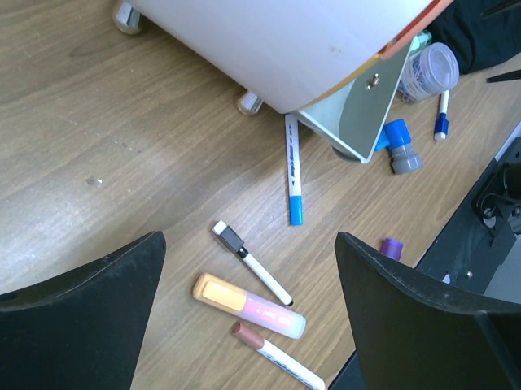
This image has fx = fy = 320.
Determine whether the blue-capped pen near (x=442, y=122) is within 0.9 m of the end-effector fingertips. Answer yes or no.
Yes
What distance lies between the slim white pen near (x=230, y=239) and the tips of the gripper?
0.143 m
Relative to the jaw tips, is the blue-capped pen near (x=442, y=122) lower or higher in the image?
Higher
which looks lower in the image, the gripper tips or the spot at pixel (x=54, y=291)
The spot at pixel (x=54, y=291)
